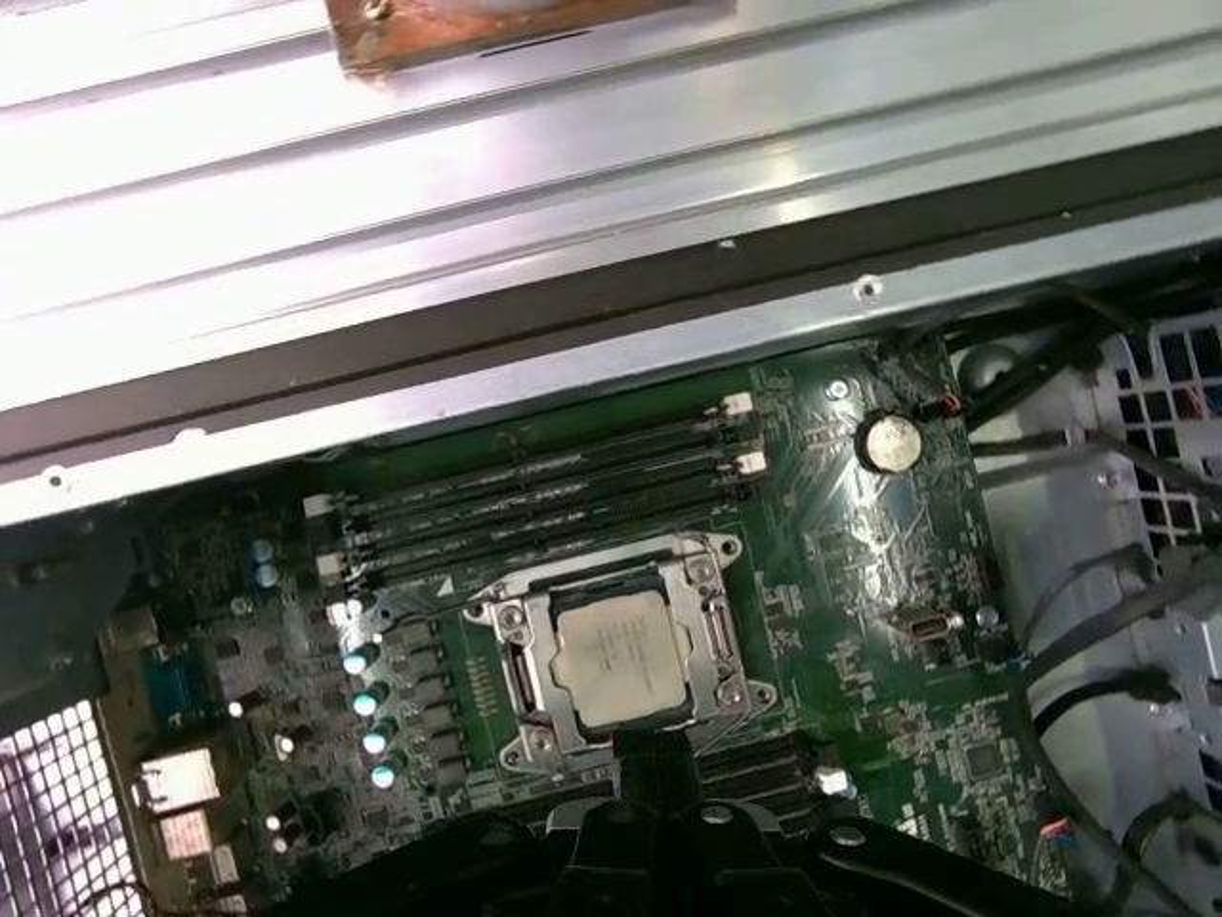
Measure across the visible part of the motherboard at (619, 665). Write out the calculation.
Physical span ~ 30.5 cm
Endpoints: (133, 751), (996, 599)
Span in pixels = sqrt((996 - 133)**2 + (751 - 599)**2) = 876 px
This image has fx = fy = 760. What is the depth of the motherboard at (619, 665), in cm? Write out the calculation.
Distance from the camera = focal length * physical span / span in pixels = 760 * 30.5 / 876 = 26.5 cm
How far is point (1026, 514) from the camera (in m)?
0.29
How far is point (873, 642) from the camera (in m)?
0.28
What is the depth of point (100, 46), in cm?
28.7
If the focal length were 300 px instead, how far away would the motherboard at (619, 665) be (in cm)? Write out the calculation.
Distance from the camera = focal length * physical span / span in pixels = 300 * 30.5 / 876 = 10.4 cm
